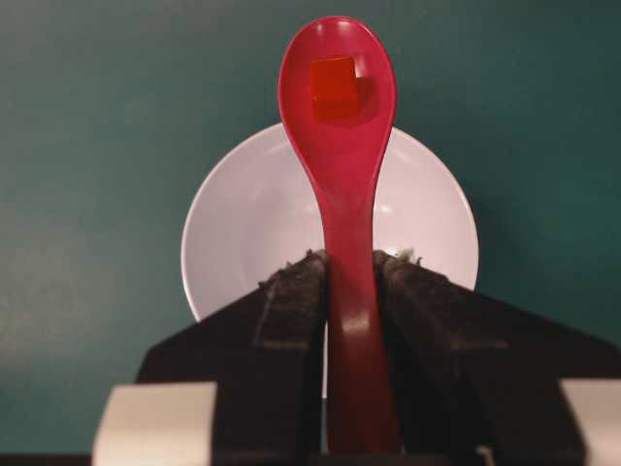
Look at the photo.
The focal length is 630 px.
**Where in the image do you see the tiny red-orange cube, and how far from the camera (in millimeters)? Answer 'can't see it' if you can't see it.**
(335,87), 163 mm

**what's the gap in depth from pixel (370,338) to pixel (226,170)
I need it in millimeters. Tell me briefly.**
Estimated 202 mm.

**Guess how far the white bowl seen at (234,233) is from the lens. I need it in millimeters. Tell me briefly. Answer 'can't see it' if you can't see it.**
Maybe 358 mm.

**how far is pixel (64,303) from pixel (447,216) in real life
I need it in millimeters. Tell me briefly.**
Somewhere around 238 mm.

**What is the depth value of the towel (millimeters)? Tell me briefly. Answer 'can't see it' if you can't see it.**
can't see it

